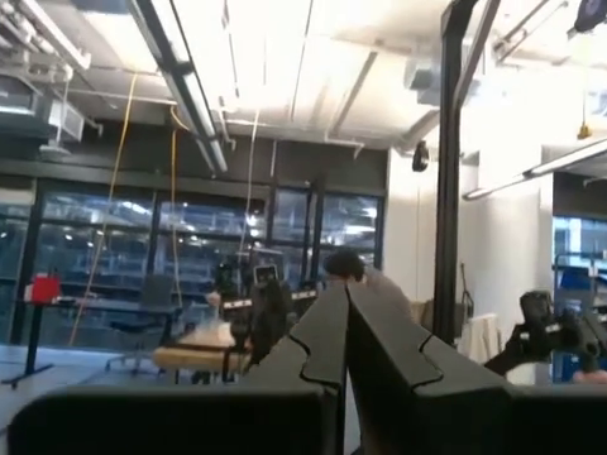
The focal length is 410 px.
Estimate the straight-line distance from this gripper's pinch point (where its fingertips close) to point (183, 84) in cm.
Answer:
266.0

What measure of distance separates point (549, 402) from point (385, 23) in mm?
3364

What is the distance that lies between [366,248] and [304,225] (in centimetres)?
80.2

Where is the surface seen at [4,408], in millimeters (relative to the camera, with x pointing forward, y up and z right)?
(3248, -1438, -2369)

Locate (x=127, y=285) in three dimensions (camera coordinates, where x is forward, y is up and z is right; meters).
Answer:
(4.808, -0.673, -2.058)

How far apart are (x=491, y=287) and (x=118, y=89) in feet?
14.813

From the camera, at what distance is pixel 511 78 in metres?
3.262

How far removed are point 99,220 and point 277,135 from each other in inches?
93.16

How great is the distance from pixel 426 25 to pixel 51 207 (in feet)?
14.994

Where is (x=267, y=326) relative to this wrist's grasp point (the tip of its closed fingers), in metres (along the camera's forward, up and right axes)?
(0.660, -0.166, -0.080)

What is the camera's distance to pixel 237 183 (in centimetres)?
507.0

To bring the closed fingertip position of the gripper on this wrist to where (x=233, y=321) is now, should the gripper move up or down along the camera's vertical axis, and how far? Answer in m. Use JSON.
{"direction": "down", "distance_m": 0.149}

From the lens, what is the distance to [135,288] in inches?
188.78

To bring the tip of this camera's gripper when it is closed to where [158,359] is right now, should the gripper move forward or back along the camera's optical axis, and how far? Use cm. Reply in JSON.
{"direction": "forward", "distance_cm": 190.8}

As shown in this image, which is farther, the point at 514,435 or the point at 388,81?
the point at 388,81

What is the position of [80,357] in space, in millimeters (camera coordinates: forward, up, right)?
(4541, -1436, -2469)

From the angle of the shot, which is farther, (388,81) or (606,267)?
(606,267)

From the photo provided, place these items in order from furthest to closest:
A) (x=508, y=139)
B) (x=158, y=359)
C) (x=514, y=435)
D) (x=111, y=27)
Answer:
(x=508, y=139) → (x=111, y=27) → (x=158, y=359) → (x=514, y=435)

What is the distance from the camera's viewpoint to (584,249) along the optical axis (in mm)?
4839

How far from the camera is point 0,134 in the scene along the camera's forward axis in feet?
16.635

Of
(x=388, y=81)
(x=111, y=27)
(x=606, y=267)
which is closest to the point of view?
(x=111, y=27)

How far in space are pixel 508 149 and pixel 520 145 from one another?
0.120 meters

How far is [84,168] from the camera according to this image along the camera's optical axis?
503.5 cm

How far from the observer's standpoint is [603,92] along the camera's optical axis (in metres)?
3.043

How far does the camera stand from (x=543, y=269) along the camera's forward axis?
4.333 meters

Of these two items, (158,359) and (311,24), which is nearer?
(158,359)

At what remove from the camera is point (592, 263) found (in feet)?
15.715
